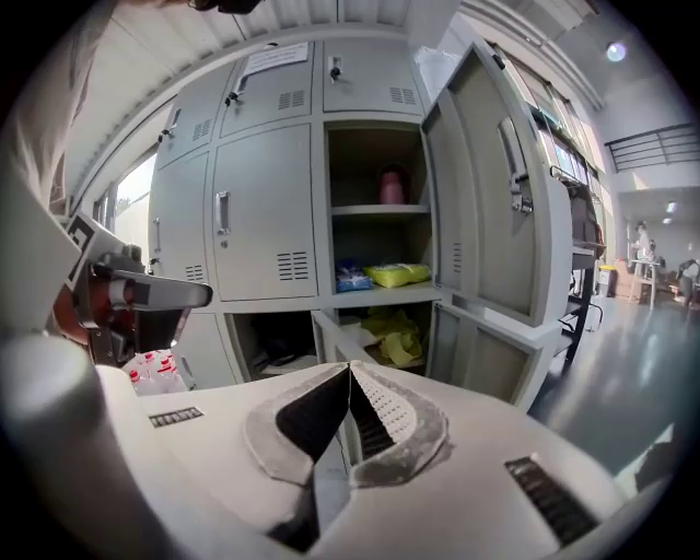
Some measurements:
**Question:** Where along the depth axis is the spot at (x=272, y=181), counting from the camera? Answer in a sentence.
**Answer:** Seen from the camera, the spot at (x=272, y=181) lies at a depth of 320 mm.

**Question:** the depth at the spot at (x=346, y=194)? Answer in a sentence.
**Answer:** The camera sees the spot at (x=346, y=194) at a depth of 656 mm.

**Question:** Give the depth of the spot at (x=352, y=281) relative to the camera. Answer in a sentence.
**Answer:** The picture puts the spot at (x=352, y=281) at a depth of 395 mm.

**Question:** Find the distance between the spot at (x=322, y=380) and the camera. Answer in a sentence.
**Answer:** In this image, the depth of the spot at (x=322, y=380) is roughly 84 mm.

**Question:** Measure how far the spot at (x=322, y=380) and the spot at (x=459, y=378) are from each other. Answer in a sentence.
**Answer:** Measured in 3D, the distance from the spot at (x=322, y=380) to the spot at (x=459, y=378) is 347 mm.

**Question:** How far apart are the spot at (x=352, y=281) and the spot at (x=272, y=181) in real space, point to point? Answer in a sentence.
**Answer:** In the real scene, the spot at (x=352, y=281) and the spot at (x=272, y=181) are separated by 299 mm, point to point.

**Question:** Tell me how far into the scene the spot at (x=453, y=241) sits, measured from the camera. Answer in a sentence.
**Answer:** Seen from the camera, the spot at (x=453, y=241) lies at a depth of 299 mm.

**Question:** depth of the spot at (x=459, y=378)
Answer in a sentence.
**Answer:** From the viewpoint of this photo, the spot at (x=459, y=378) is 281 mm away.

